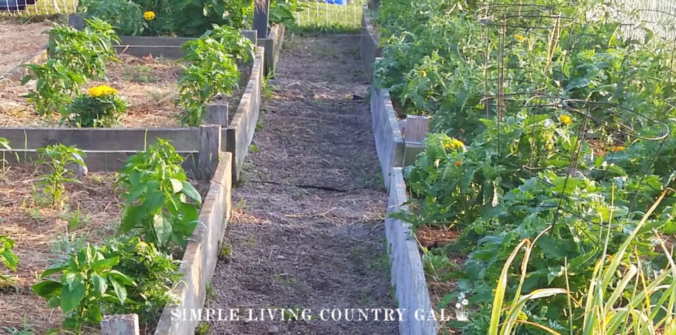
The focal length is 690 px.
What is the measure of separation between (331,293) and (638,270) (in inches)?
83.1

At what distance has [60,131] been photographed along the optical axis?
469 cm

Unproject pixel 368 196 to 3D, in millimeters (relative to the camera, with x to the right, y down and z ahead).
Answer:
(233, 223, 5273)

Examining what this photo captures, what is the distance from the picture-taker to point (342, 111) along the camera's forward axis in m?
7.54

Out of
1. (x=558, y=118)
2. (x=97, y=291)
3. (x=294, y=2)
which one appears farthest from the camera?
(x=294, y=2)

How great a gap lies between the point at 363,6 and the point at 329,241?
29.8ft

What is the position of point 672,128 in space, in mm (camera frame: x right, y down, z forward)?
(1706, -200, 3541)

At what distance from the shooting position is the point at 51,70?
5238mm

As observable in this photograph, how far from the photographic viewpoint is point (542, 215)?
272 cm

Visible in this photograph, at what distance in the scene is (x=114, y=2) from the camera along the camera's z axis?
813 centimetres

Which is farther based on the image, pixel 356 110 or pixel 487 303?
pixel 356 110

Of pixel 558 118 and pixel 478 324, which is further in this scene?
pixel 558 118

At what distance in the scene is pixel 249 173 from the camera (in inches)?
221

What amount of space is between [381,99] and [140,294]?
3.81m

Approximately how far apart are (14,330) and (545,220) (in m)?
2.11

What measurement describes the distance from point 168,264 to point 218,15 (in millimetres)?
5946

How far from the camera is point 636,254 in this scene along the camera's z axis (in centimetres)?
227

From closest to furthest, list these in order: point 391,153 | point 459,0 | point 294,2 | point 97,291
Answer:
point 97,291
point 391,153
point 459,0
point 294,2

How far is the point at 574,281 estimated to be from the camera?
8.48ft

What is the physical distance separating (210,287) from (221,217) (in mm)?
603

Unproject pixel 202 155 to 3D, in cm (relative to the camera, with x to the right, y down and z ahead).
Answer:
(-87, -8, 446)

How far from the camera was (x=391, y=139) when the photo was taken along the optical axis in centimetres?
516

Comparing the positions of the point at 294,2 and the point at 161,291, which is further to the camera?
the point at 294,2
